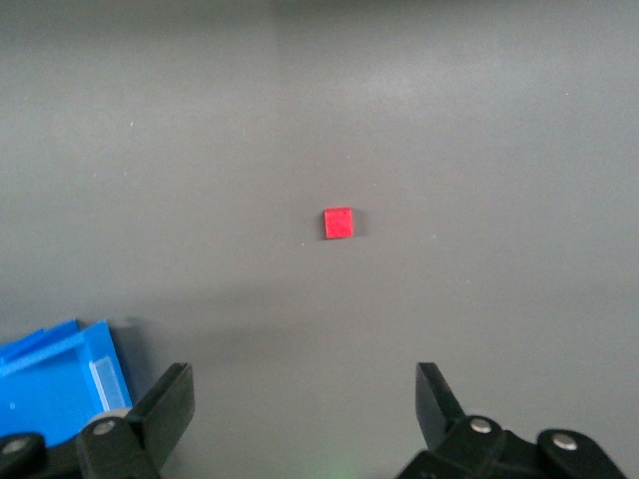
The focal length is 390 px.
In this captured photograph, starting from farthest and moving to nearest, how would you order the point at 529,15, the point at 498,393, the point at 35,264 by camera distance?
the point at 498,393
the point at 35,264
the point at 529,15

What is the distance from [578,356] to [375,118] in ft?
1.576

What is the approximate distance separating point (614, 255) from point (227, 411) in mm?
634

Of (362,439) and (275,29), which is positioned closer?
(275,29)

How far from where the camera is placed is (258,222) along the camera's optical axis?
55.0 centimetres

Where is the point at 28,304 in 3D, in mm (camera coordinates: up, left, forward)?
(-95, 438, 571)

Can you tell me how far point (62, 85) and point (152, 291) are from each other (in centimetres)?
30.6

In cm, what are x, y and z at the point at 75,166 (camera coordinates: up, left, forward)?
(10.5, 34.4, 53.5)

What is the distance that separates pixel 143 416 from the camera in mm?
116

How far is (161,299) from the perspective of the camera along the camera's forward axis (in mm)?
570

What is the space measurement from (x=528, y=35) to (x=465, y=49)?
8.4cm

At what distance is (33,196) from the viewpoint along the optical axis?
0.543m

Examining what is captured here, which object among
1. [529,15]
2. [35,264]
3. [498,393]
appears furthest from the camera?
[498,393]

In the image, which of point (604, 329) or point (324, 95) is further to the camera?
point (604, 329)

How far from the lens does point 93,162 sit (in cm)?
53.4

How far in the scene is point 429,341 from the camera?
588 millimetres

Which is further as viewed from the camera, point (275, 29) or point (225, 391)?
point (225, 391)

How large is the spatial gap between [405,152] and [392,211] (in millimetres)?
83

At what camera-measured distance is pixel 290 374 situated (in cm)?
59.6

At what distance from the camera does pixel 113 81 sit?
51.4cm

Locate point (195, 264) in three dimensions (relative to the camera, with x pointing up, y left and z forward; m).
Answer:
(-0.035, 0.184, 0.561)

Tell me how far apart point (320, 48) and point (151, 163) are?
0.279 meters

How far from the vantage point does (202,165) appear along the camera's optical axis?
0.535m
